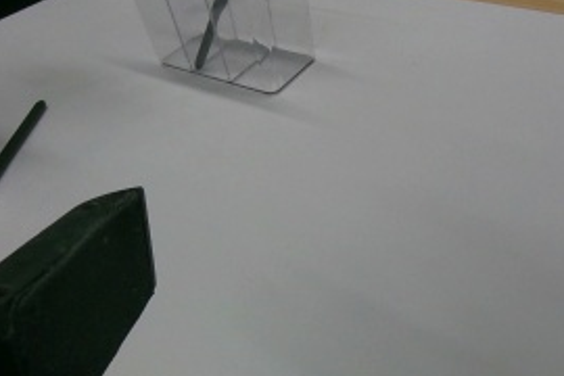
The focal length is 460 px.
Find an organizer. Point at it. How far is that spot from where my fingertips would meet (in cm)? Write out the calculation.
Where the fingertips would meet: pixel (365, 199), depth ≈ 11.2 cm
Organizer: pixel (251, 21), depth ≈ 29.4 cm
Forward = object depth - fingertip depth = 29.4 - 11.2 = 18.2 cm
Right of the fingertips ≈ -5.9 cm
Down from the fingertips ≈ -10.4 cm
Distance = sqrt(forward^2 + right^2 + down^2) = sqrt(18.2^2 + (-5.9)^2 + (-10.4)^2) = 21.8 cm
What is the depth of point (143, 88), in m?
0.36
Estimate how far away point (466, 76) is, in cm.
32.8
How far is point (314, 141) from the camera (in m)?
0.29
